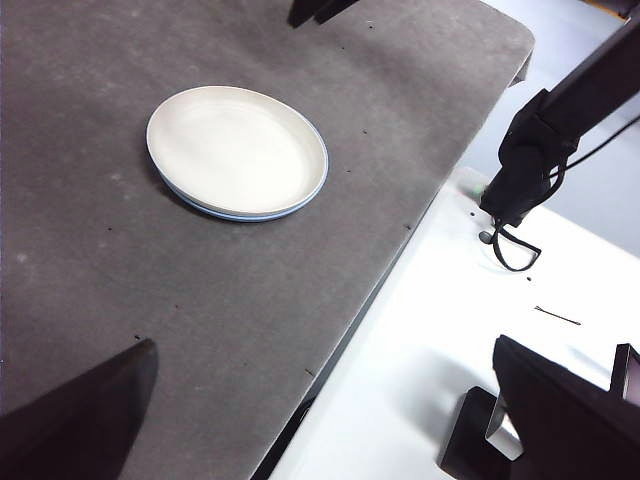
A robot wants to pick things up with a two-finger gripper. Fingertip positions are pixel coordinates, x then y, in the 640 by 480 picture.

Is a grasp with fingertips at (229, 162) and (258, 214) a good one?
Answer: No

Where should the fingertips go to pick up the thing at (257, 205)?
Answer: [[198, 218], [240, 175]]

